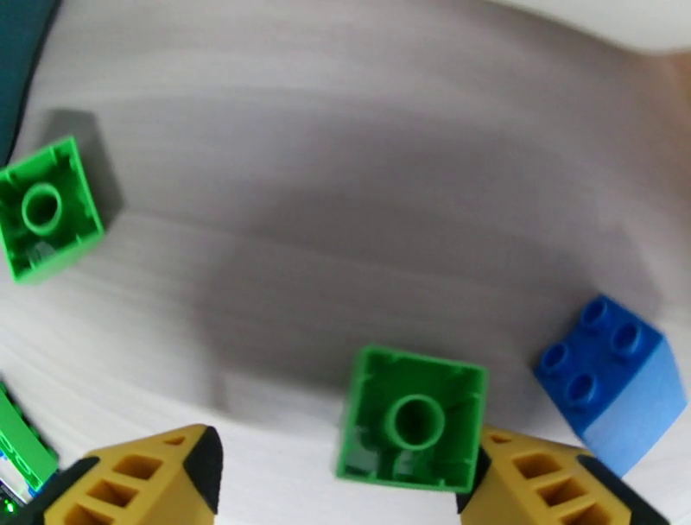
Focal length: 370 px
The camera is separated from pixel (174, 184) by 0.085 meters.
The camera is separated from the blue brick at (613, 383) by 0.059 meters.
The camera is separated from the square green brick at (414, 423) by 0.077 meters.
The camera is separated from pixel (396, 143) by 0.078 meters.
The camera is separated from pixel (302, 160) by 0.081 meters.
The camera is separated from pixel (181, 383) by 0.100 meters.
